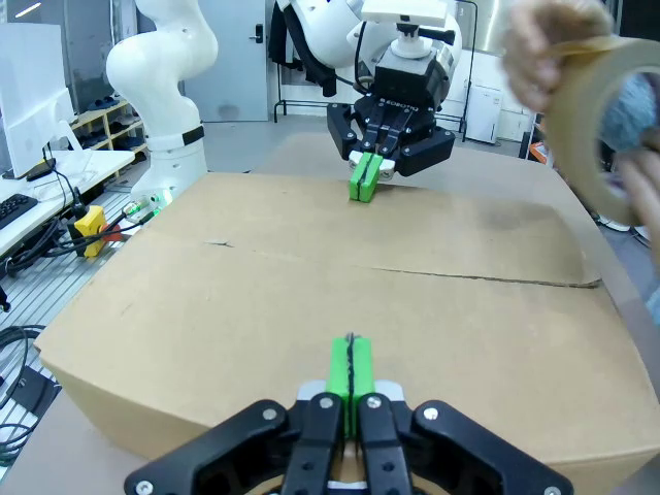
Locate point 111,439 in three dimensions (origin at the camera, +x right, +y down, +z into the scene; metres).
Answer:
(-0.156, 0.131, 0.207)

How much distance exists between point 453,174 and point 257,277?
1.635ft

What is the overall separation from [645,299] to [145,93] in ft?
8.38

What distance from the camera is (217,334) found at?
17.9cm

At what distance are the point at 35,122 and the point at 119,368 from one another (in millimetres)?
866

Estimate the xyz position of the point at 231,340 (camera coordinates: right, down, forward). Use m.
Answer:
(-0.050, 0.042, 0.176)

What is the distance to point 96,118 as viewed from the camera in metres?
2.34

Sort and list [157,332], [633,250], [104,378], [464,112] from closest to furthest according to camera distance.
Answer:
[104,378] → [157,332] → [633,250] → [464,112]

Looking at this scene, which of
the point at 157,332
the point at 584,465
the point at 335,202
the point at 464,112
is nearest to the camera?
the point at 584,465

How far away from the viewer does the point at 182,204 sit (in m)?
0.29

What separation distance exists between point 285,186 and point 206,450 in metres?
0.26

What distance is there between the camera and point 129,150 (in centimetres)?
290.4

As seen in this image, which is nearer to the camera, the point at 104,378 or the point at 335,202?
the point at 104,378

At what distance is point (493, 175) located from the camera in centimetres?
62.4

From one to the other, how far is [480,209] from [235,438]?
273 mm

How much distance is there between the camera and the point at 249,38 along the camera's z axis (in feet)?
10.91

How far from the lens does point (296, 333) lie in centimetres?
18.2

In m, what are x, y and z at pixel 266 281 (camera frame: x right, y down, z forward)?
(-0.038, 0.015, 0.216)

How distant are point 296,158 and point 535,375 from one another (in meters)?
0.58

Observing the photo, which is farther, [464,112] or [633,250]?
[464,112]

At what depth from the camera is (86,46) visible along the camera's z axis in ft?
7.41

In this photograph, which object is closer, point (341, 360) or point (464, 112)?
point (341, 360)

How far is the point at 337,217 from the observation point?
280 millimetres
